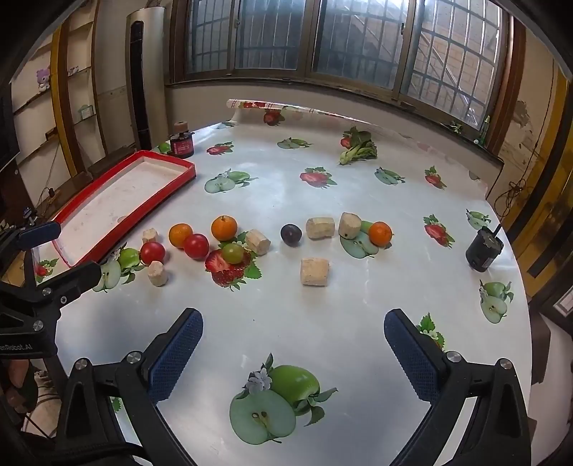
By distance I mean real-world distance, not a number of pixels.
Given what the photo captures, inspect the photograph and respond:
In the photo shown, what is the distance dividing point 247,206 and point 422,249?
0.973 ft

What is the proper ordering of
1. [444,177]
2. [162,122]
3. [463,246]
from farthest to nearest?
1. [162,122]
2. [444,177]
3. [463,246]

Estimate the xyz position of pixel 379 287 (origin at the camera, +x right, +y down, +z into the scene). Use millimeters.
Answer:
(111, 52, 262)

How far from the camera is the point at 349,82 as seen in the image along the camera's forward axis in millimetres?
1092

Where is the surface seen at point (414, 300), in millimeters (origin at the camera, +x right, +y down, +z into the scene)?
(160, 70, 252)

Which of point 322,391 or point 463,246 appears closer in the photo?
point 322,391

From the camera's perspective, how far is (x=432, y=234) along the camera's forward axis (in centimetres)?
35.1

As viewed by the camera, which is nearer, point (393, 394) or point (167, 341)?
point (167, 341)

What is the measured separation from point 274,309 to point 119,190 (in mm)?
406

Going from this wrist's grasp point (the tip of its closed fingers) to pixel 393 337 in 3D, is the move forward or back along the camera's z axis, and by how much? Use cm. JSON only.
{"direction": "back", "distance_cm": 3.6}

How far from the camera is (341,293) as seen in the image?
25.3 cm

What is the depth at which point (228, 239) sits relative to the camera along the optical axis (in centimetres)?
28.6

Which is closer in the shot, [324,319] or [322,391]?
[322,391]

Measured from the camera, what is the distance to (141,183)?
36.6 centimetres

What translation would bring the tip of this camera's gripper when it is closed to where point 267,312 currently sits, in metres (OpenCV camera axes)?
(-0.028, 0.033, 0.099)

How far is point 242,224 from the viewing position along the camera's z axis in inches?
12.39

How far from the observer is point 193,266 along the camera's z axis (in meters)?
0.257

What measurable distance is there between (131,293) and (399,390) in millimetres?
325

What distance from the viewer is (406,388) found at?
174 millimetres

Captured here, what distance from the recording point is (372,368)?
19.1cm

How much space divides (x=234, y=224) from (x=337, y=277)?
0.488ft

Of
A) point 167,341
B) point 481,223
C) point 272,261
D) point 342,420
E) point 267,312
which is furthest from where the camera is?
point 481,223

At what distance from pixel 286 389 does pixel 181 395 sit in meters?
0.100

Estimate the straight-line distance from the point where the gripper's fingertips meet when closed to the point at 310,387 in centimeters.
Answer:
10.7

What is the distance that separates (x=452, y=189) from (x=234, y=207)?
0.590m

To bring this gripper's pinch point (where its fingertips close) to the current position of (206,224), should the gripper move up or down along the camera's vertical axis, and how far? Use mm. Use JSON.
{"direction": "up", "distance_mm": 70}

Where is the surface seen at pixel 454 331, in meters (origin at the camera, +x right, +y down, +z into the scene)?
(0.217, 0.113, 0.220)
